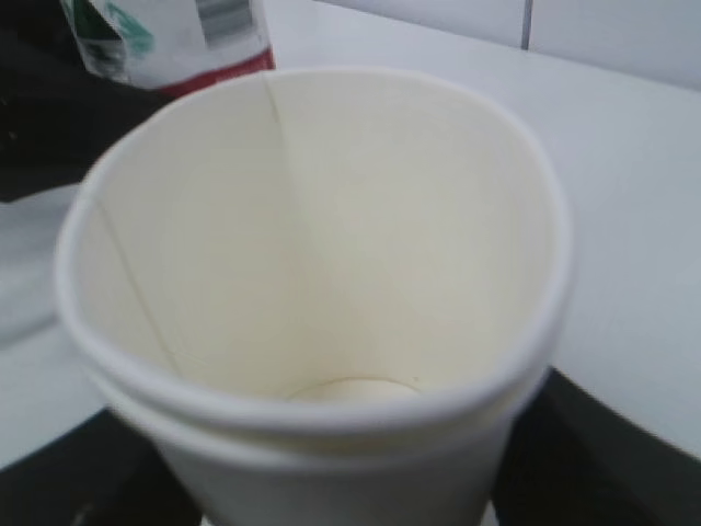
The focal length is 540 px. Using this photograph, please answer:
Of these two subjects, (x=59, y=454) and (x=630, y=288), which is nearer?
(x=59, y=454)

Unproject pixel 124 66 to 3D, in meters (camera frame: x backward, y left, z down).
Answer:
(-0.161, 0.068, -0.053)

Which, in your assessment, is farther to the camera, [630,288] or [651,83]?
[651,83]

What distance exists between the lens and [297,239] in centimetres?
13.1

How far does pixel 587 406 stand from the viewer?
0.083 meters

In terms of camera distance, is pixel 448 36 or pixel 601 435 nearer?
pixel 601 435

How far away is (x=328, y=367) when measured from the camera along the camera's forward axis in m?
0.156

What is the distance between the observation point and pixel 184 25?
0.519ft

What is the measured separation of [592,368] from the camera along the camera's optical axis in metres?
0.183

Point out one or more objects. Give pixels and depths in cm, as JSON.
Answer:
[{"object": "paper cup", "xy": [319, 275], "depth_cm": 13.8}, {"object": "bottle", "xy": [165, 37], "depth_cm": 15.8}]

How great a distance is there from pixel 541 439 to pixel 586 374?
11.8cm

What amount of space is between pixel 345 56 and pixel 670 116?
0.909 feet

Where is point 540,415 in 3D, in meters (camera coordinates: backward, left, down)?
(-0.080, -0.028, 0.026)

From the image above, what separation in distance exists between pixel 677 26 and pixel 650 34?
0.061ft

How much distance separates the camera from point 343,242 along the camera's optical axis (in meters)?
0.132

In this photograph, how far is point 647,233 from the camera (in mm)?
238

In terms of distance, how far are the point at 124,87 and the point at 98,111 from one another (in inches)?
0.43

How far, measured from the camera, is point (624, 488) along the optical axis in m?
0.062
